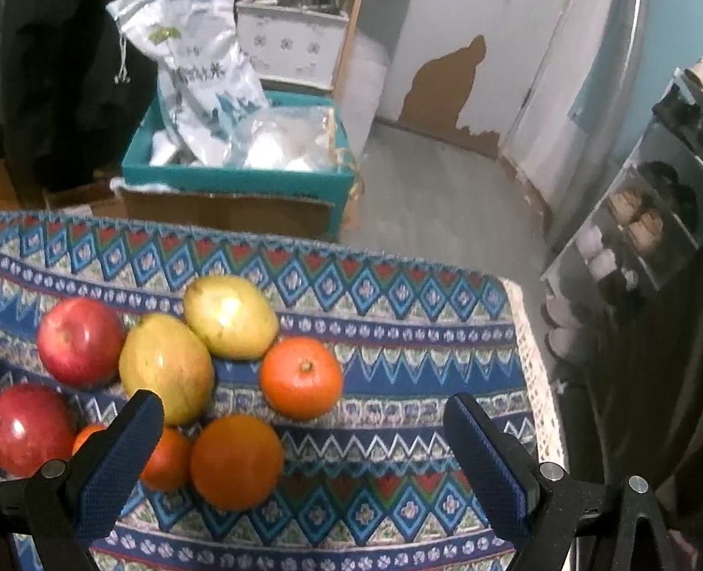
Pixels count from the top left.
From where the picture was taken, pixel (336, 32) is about 56.3 centimetres away.
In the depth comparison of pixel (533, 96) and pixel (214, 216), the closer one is pixel (214, 216).
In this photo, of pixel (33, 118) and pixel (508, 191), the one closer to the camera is pixel (33, 118).
